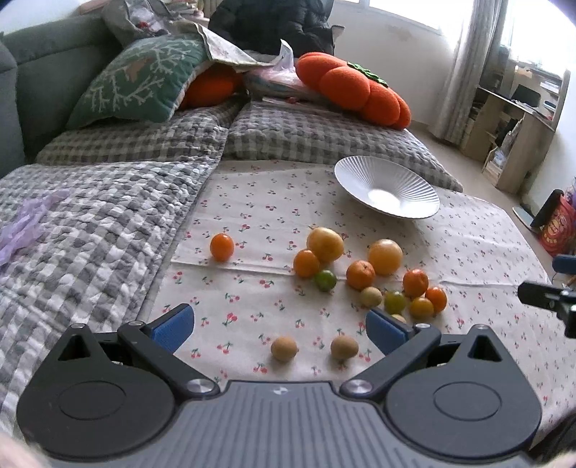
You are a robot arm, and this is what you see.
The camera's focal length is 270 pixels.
> Want the white ribbed plate at pixel 381,184 farther from the image centre? Push it from which side, right or left?
left
> Which side border of the image, left or right, has more space between it and the white ribbed plate at pixel 381,184?
left
